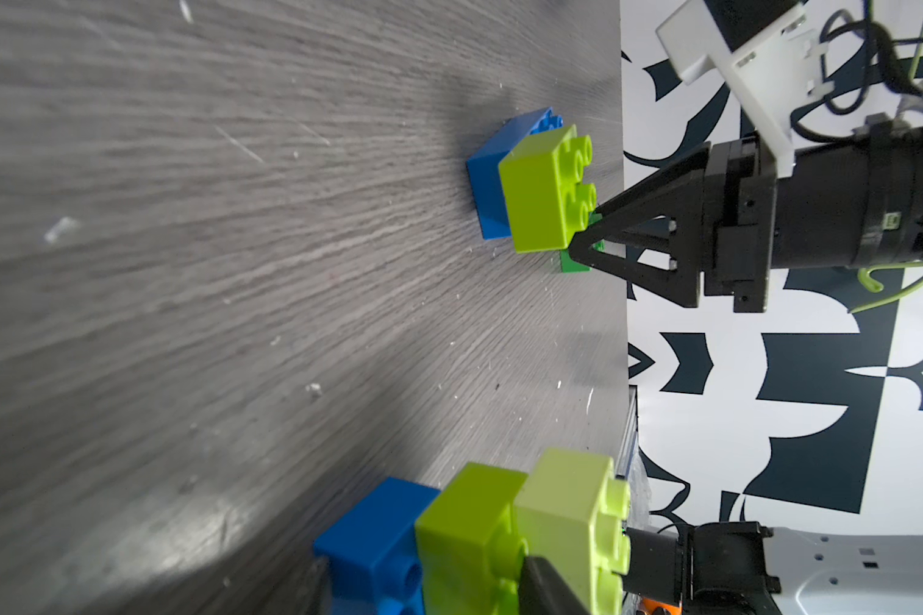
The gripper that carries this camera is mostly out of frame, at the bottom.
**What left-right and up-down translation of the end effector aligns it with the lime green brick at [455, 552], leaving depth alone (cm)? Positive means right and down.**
(1.0, -1.5)

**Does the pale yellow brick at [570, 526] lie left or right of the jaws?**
right

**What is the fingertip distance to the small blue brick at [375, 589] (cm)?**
1.8

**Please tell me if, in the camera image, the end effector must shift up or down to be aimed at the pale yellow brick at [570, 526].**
up

